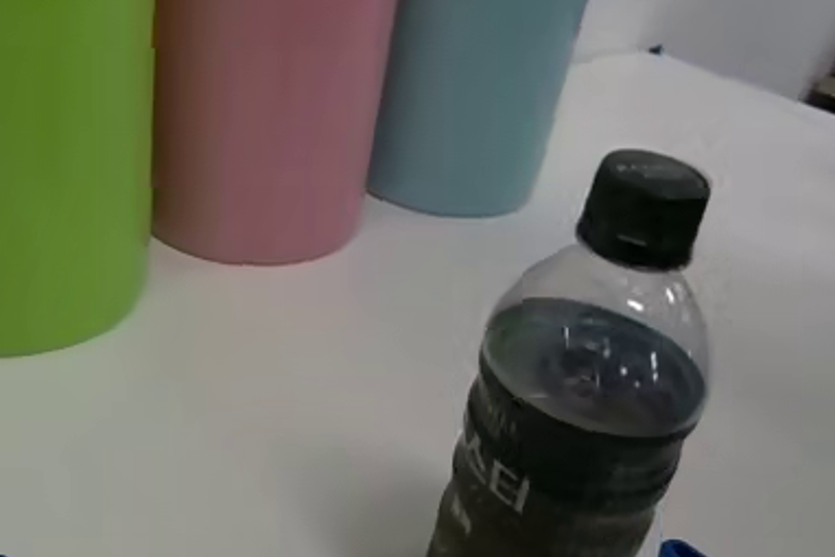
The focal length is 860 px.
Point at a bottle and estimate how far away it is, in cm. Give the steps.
Position in the image: (575, 481)
Edge pixels: (471, 386), (685, 442)
Apparent size = sqrt((685 - 471)^2 + (442 - 386)^2) = 221 px
Actual size: about 6.4 cm
Depth = focal length * actual size / apparent size = 860 * 6.4 / 221 = 24.9 cm
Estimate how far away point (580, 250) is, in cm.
24.7
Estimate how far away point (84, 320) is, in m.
0.43
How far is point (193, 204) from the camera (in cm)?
50.4
